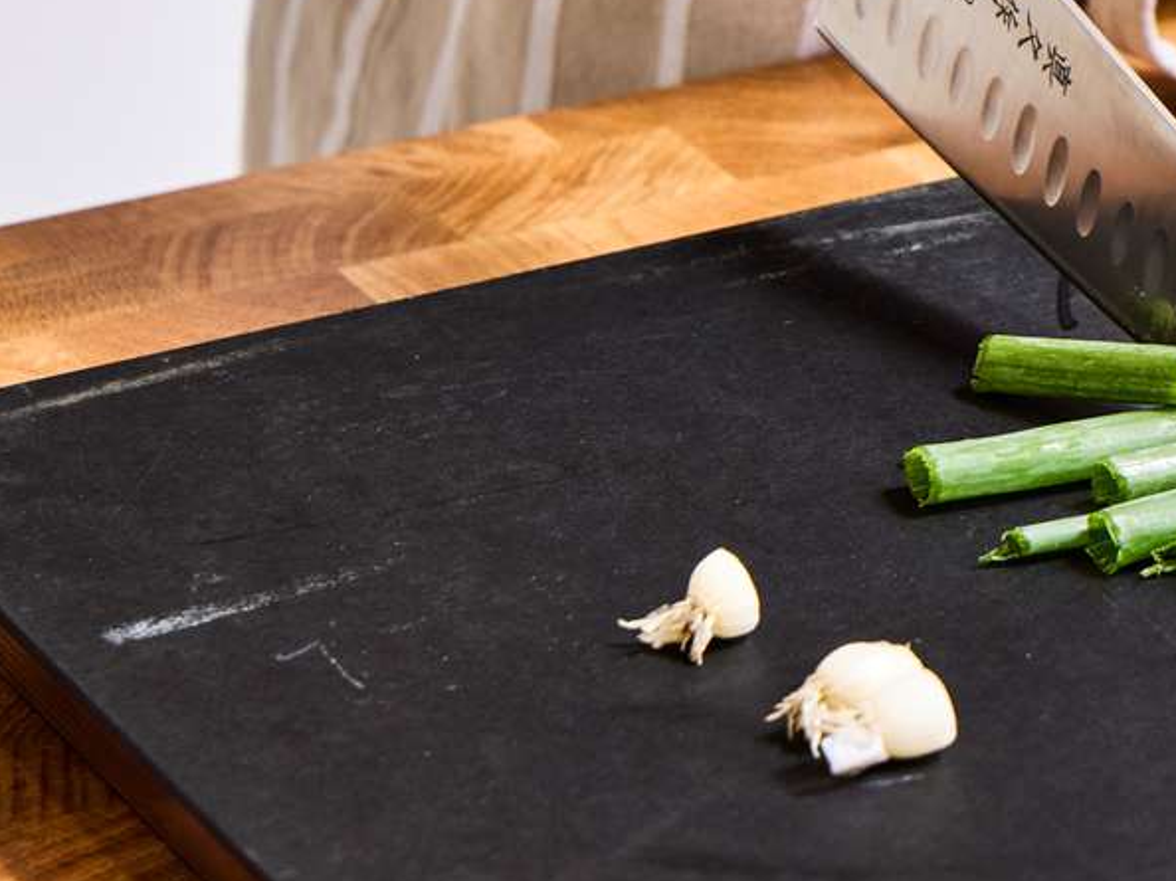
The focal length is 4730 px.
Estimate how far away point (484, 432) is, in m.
0.862
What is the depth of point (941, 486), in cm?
84.0
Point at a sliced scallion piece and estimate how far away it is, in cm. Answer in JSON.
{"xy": [1050, 450], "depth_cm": 84.7}
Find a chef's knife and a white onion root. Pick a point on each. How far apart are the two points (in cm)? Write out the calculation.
Chef's knife: at (1091, 153), depth ≈ 88.3 cm
White onion root: at (868, 709), depth ≈ 77.7 cm
Difference in the image plane ≈ 9.3 cm
Depth difference = 88.3 - 77.7 = 10.6 cm
Distance = √(difference in the image plane² + depth difference²) = √(9.3² + 10.6²) = 14.1 cm
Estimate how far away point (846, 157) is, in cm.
102.0
